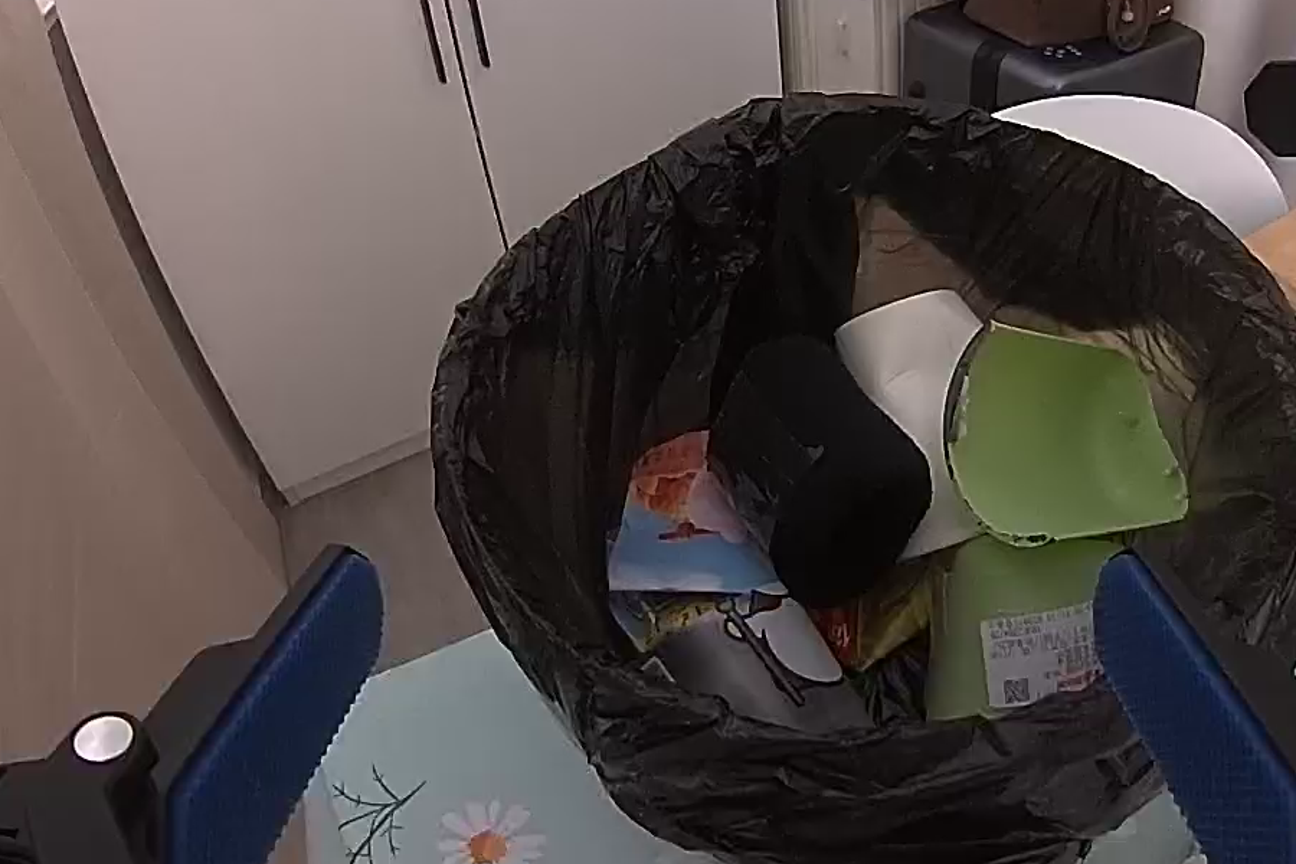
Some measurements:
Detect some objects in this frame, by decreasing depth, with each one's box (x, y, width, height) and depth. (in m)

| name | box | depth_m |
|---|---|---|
| black suitcase | [901, 4, 303, 107] | 1.130 |
| white cup | [835, 289, 147, 268] | 0.310 |
| green broken cup | [946, 323, 242, 223] | 0.281 |

